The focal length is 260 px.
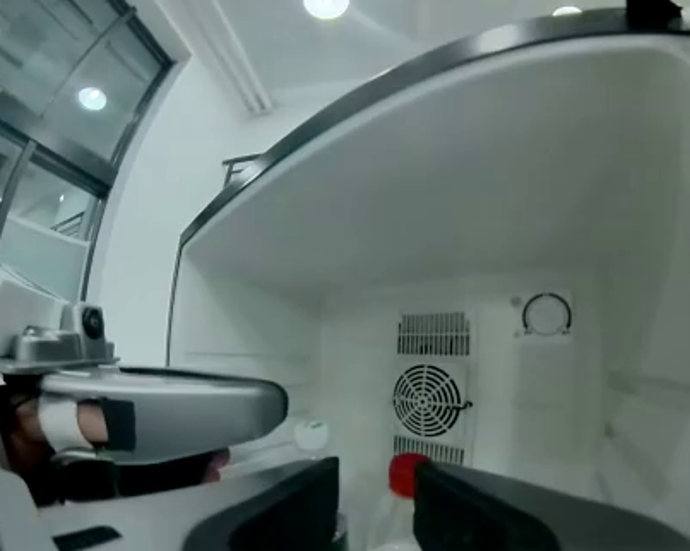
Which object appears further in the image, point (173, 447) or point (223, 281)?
point (223, 281)

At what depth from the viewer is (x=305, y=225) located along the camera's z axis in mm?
193

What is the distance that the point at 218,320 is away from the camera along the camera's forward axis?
27.4 centimetres

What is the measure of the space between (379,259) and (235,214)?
4.94 inches

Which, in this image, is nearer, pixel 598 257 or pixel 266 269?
pixel 598 257

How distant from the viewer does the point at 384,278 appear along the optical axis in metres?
0.28

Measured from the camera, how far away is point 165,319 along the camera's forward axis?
101.62 inches

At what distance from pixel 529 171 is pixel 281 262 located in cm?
21.9

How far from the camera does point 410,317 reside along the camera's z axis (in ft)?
0.97

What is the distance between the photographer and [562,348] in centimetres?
18.0

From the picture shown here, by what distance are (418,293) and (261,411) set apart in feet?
0.77

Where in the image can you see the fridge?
(646, 236)

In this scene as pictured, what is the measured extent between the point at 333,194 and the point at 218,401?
12.6 cm

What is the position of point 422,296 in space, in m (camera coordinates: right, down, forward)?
(0.090, 0.023, 0.293)

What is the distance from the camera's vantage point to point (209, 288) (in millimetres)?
274

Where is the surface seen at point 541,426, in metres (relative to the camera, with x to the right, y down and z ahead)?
(0.182, 0.133, 0.168)

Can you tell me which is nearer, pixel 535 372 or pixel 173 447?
pixel 173 447

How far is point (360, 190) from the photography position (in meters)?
0.15
